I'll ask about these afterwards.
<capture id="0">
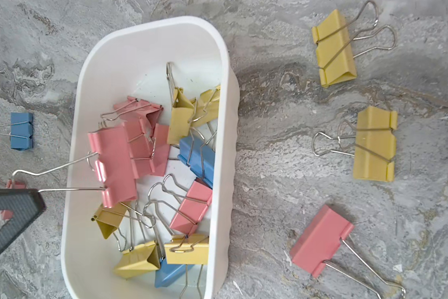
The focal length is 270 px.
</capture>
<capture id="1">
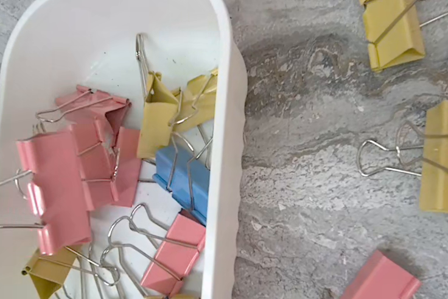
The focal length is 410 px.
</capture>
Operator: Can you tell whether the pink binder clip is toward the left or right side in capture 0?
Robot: left
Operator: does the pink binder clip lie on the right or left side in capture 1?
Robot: left
